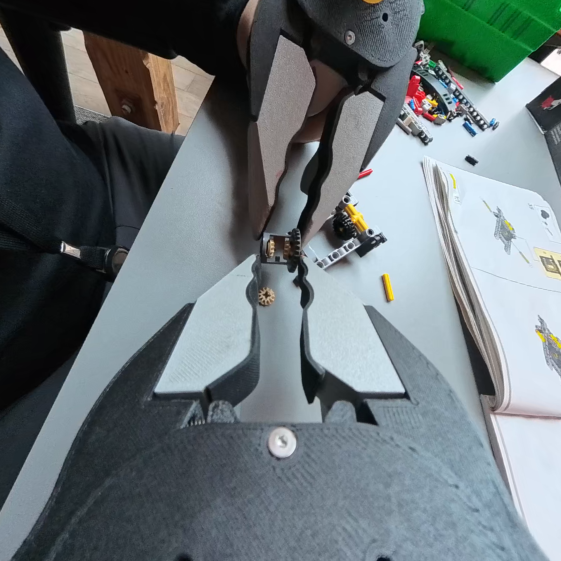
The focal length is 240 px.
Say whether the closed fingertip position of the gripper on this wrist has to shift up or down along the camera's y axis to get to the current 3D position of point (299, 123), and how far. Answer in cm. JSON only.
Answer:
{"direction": "up", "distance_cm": 7.3}

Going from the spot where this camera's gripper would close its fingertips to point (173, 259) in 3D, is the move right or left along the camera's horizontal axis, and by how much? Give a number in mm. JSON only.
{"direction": "left", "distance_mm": 71}

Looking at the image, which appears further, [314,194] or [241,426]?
[314,194]

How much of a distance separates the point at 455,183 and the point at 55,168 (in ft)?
1.223

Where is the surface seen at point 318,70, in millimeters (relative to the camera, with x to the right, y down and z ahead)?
(23, -127, 142)

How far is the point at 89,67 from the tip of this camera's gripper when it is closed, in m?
1.550

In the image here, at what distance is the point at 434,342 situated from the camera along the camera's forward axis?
19.1 centimetres

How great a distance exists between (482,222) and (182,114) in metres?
1.292

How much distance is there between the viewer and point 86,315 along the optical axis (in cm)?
19.9

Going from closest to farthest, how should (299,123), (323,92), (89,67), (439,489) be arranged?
1. (439,489)
2. (299,123)
3. (323,92)
4. (89,67)

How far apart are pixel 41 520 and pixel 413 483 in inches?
2.69

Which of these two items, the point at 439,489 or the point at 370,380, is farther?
the point at 370,380

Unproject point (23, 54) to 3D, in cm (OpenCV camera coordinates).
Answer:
(-30.7, -27.0, 28.1)

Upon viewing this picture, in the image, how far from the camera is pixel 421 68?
33.5cm

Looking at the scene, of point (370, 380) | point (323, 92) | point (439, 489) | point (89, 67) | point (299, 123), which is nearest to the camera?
point (439, 489)

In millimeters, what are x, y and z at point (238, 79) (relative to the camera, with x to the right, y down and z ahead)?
(-41, -195, 229)

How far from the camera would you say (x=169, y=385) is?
0.211 ft

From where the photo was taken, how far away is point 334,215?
0.195 meters

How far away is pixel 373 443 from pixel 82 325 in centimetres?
23.9

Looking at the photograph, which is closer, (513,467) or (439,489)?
(439,489)

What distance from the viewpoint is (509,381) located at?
6.79 inches

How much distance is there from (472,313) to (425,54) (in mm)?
399

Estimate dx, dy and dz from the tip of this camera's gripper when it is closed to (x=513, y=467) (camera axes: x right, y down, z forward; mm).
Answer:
(164, 146, 13)

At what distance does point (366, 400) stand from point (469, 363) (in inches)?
7.41

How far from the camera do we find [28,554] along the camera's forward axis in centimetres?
3.9

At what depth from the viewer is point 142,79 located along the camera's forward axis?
746 millimetres

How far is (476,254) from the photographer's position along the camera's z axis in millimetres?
233
